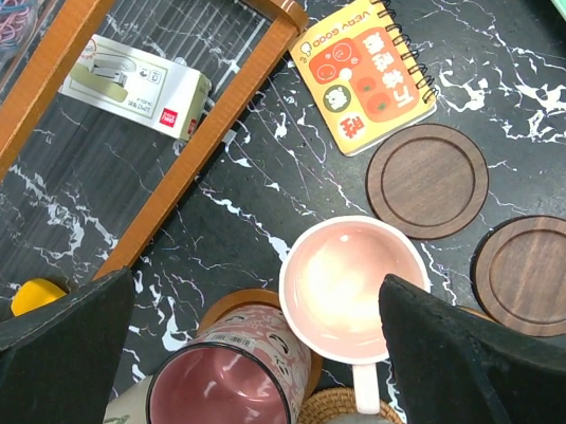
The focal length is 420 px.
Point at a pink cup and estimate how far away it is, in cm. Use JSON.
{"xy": [225, 398], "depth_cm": 31.6}
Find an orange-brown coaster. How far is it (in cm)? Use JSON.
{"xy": [256, 295], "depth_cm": 34.5}
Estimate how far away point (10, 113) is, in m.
0.22
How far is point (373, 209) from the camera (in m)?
0.33
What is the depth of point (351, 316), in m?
0.32
